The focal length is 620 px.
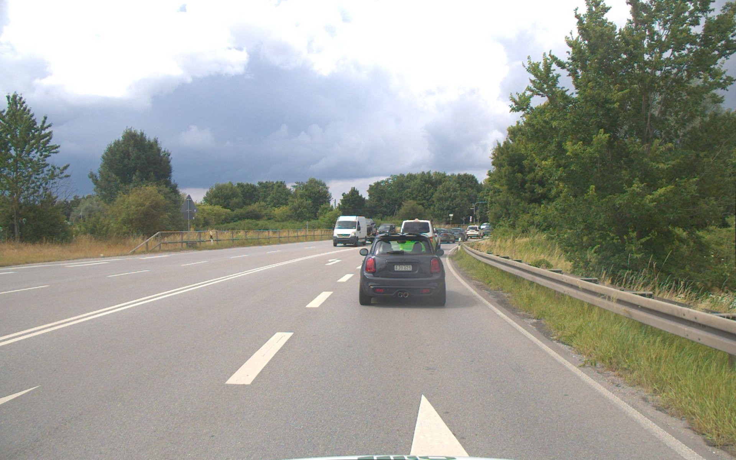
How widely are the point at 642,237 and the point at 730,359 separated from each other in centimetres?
1056

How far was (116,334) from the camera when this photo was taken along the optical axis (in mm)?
8790

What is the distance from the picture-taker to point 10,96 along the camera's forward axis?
38.2 m

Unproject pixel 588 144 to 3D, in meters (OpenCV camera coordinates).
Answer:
(5.58, -2.03, 16.11)

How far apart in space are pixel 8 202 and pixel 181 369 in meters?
38.5

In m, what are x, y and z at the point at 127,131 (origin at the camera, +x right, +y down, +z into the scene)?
(-30.17, -11.06, 75.61)

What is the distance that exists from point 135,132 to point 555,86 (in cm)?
6873

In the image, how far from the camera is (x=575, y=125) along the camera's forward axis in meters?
15.3

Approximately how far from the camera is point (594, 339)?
24.8 feet

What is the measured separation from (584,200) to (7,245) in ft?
119

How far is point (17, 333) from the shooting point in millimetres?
8781

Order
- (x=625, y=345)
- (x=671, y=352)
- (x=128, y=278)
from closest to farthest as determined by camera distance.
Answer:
(x=671, y=352)
(x=625, y=345)
(x=128, y=278)

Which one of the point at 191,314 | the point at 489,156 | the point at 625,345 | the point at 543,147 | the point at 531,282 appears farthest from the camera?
the point at 489,156

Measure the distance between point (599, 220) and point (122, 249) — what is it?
28.7m

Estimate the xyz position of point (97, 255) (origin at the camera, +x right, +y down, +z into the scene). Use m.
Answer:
(-13.61, 1.38, 30.43)

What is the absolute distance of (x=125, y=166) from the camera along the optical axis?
73981mm

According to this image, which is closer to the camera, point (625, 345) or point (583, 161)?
point (625, 345)

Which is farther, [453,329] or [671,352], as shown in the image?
[453,329]

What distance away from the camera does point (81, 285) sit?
1614cm

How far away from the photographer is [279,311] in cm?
1139

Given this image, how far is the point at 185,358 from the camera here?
7.15m

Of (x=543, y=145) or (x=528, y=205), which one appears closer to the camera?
(x=543, y=145)

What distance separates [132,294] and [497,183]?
128ft
